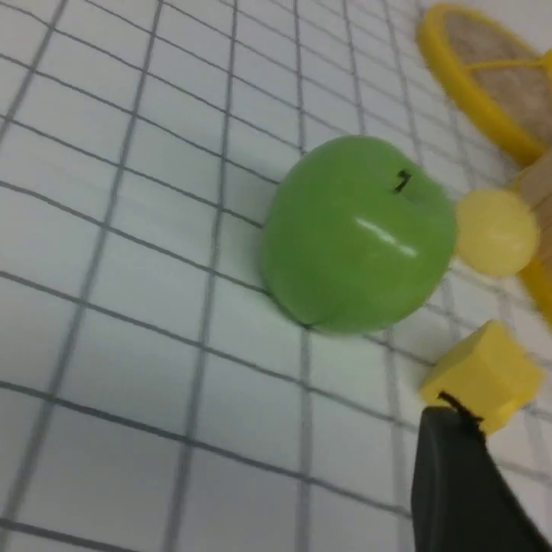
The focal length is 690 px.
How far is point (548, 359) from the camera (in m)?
0.397
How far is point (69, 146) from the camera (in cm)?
28.0
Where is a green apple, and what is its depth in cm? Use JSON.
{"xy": [356, 248], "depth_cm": 25.2}
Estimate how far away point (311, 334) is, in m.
0.292
